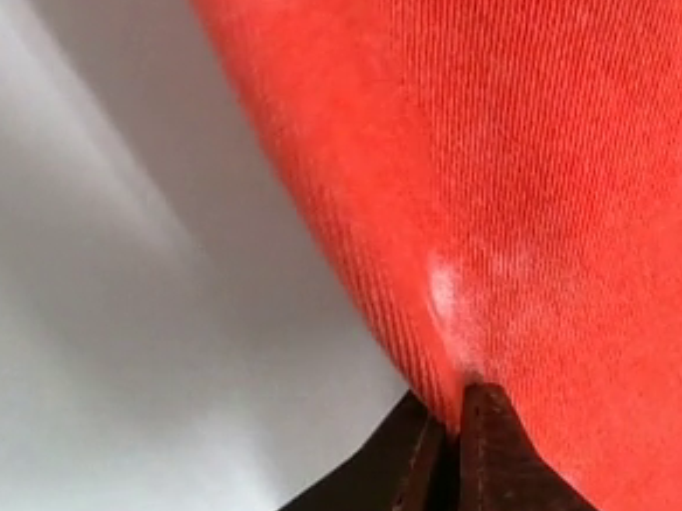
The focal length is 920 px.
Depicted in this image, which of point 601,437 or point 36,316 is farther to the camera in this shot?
point 601,437

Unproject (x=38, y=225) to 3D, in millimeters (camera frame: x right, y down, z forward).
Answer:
(-43, -4, 140)

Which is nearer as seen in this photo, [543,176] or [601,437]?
[543,176]

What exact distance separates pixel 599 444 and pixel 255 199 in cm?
7.7

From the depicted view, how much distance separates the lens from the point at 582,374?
0.515 ft

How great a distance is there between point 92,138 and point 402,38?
0.154 feet

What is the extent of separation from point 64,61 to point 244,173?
3.0 centimetres

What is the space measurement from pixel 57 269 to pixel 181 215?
0.76 inches

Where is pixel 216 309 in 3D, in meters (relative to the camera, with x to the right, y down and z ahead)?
(-0.019, 0.009, 0.152)

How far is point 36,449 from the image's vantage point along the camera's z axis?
0.486 ft

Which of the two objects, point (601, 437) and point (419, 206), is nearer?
point (419, 206)

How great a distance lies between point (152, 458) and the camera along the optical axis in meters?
0.154

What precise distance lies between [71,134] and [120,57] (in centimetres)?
1.3

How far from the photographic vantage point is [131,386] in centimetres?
15.0

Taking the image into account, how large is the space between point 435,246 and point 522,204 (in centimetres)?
1.6

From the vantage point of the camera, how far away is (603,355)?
6.17 inches

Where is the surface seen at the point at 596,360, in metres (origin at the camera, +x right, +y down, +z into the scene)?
(0.045, 0.019, 0.156)

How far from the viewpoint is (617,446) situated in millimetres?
166

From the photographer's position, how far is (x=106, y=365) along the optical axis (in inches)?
5.83

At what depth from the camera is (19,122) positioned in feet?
0.444

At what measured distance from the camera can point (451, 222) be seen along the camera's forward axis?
0.469ft
